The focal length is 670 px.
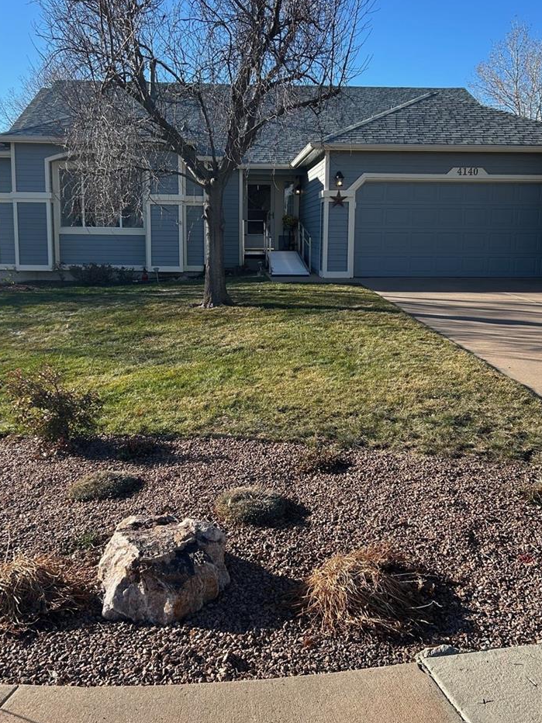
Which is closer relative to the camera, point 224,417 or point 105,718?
point 105,718

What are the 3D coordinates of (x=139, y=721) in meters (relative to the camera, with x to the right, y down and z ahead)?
(-0.46, 1.27, 2.40)

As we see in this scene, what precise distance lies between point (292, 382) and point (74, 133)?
658cm

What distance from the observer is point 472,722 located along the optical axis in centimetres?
236

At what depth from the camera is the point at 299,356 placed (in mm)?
7786

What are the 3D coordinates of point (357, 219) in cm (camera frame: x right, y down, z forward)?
(202, -329, 1535)

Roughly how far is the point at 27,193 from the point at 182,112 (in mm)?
5733

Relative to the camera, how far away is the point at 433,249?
15.8 metres

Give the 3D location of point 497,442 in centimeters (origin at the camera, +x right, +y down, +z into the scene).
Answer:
(170, 61, 502)

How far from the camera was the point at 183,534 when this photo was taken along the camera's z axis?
3268 millimetres

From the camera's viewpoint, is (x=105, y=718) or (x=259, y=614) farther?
(x=259, y=614)

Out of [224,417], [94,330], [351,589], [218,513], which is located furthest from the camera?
[94,330]

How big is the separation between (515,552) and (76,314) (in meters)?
9.04

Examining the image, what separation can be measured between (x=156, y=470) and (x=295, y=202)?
635 inches

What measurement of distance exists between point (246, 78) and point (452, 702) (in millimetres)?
9145

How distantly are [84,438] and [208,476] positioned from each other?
4.24ft

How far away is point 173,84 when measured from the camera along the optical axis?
10.5 metres

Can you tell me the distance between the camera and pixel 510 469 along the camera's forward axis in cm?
456

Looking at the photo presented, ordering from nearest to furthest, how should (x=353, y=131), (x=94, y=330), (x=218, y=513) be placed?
(x=218, y=513), (x=94, y=330), (x=353, y=131)

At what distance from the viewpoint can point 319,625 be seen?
9.70 ft

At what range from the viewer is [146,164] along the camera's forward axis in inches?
415

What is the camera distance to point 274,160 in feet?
55.0

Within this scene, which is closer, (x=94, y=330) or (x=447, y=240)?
(x=94, y=330)
